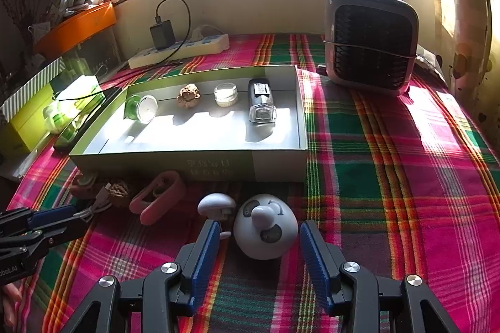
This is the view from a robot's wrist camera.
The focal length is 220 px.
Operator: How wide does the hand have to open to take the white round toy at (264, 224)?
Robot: Somewhere near 3.9 centimetres.
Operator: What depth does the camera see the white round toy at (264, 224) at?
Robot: Its depth is about 12.5 centimetres.
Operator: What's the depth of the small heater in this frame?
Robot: Depth: 18.5 centimetres.
